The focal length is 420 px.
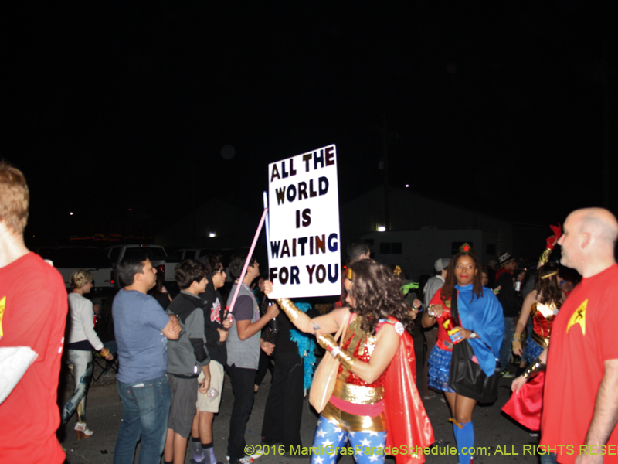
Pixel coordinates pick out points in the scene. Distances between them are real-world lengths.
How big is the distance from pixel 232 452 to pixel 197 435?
1.25 feet

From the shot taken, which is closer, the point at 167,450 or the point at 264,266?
the point at 167,450

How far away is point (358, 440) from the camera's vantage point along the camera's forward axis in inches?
104

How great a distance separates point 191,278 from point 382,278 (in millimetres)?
1942

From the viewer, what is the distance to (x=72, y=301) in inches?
182

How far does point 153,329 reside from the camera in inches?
133

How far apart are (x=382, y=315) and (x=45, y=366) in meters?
1.82

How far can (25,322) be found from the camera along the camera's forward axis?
5.22 ft

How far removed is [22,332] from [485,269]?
10699mm

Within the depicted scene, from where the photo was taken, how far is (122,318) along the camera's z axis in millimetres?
3344

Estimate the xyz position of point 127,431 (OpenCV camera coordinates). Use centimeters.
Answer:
(-143, 157, 334)

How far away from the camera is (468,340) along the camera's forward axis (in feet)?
12.8

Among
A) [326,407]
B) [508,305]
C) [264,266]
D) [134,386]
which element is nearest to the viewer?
[326,407]

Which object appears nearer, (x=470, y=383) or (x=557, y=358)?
(x=557, y=358)

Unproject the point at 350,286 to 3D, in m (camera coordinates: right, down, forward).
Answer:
(0.28, 0.37, 2.86)

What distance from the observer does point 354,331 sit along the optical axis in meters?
2.77

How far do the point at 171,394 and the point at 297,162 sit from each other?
2.22 m

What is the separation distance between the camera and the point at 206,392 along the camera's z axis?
389 centimetres

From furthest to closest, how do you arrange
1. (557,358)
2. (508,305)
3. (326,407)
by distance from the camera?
(508,305), (326,407), (557,358)

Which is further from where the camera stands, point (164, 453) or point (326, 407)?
point (164, 453)

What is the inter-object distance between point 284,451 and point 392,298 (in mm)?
2570

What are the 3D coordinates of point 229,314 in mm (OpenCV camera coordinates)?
(-718, 748, 3836)

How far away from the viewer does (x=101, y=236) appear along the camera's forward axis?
3234 centimetres
